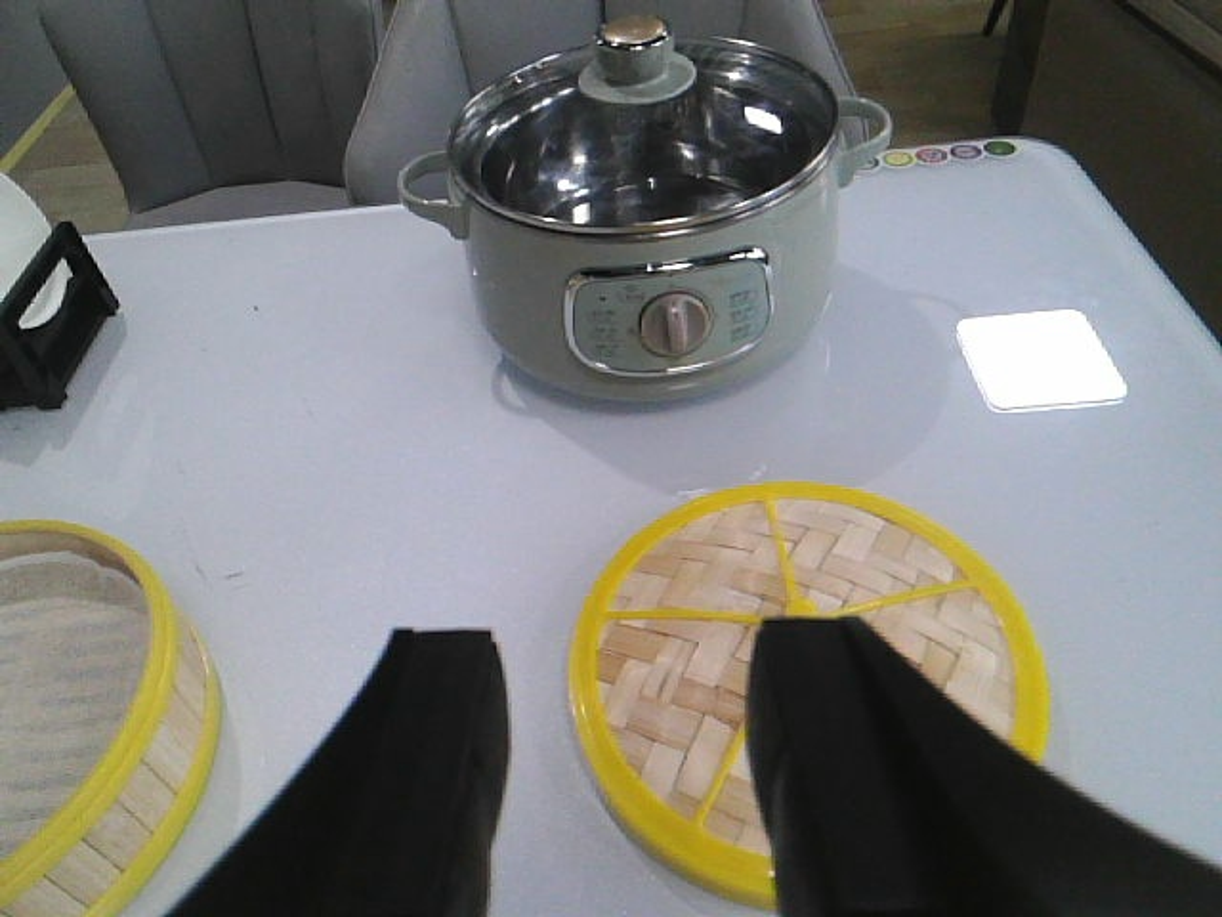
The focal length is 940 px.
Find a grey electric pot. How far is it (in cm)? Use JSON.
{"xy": [642, 239], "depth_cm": 50.3}
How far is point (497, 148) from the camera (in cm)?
58.3
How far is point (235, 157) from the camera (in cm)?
148.8
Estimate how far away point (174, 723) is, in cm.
42.7
